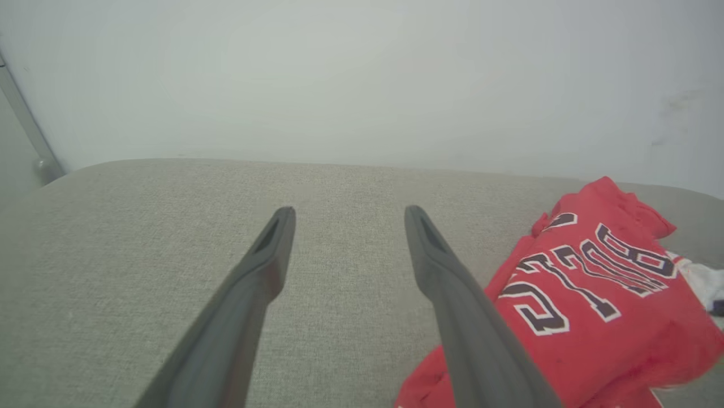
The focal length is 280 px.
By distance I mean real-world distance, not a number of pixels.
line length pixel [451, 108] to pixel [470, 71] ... 8 centimeters
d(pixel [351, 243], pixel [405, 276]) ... 6 centimeters
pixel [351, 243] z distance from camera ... 26 centimeters
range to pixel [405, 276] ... 23 centimeters
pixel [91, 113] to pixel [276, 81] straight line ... 40 centimeters
